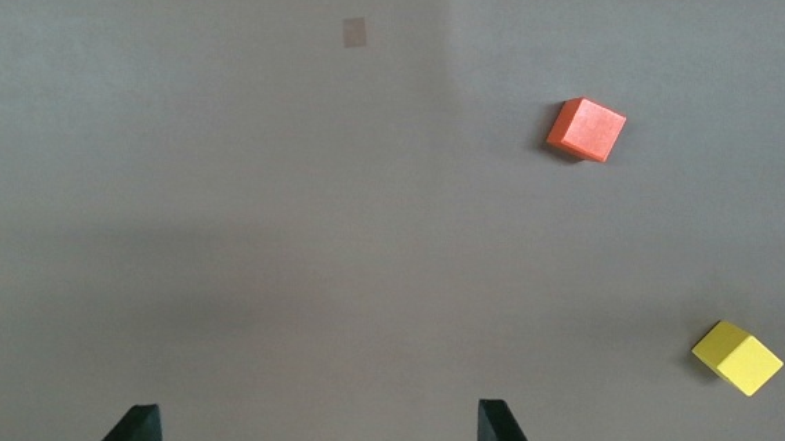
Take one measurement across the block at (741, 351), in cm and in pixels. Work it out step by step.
Actual span: about 5.4 cm
Edges: (720, 377), (754, 337)
Apparent span = sqrt((754 - 720)^2 + (377 - 337)^2) = 52 px
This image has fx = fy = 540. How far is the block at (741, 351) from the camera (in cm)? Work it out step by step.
Depth = focal length * actual span / apparent span = 540 * 5.4 / 52 = 56.1 cm
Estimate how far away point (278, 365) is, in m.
0.614
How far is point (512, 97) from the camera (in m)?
0.567
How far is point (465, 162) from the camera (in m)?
0.578
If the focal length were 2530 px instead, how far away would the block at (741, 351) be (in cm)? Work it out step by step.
Depth = focal length * actual span / apparent span = 2530 * 5.4 / 52 = 262.7 cm
